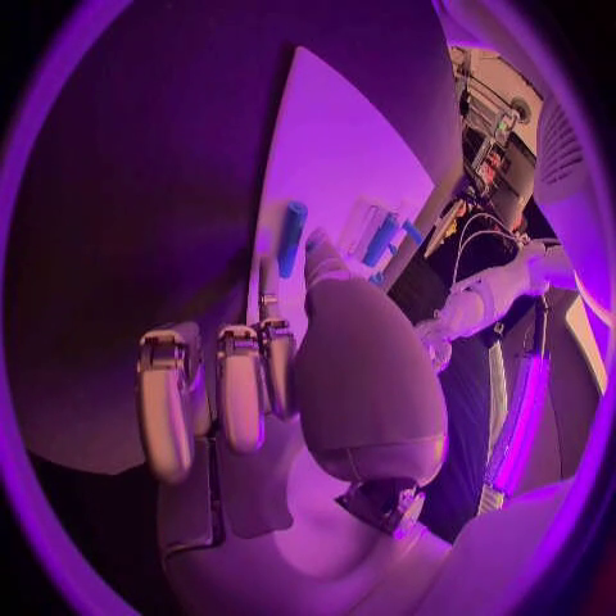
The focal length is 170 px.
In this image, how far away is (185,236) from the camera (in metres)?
0.081

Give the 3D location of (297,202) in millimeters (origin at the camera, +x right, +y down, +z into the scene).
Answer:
(-5, -60, 114)

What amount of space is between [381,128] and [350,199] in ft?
0.205

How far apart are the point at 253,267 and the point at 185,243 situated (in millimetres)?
56

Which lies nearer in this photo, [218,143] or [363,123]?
[218,143]

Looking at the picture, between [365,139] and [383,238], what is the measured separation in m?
0.103

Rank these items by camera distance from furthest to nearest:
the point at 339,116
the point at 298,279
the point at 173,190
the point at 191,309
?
the point at 298,279 > the point at 191,309 > the point at 339,116 > the point at 173,190

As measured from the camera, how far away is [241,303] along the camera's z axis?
0.504 ft

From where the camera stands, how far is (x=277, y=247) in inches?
5.23

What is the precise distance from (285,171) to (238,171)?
3.1cm

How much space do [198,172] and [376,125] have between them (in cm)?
13.8

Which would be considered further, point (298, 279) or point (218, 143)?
point (298, 279)

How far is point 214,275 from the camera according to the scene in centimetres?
11.3

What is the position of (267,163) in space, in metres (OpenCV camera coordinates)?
(-0.021, -0.067, 0.086)

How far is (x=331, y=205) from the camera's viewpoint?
142 millimetres

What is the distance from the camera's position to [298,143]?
0.086m

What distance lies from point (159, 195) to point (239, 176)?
4.3cm

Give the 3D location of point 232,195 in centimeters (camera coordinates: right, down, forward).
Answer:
(-4.1, -5.1, 8.6)

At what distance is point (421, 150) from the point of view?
16.5cm

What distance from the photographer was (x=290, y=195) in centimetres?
11.0

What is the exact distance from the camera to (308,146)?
3.61 inches

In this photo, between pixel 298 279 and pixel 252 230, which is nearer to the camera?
pixel 252 230

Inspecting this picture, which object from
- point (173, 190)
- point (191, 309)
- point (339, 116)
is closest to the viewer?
point (173, 190)
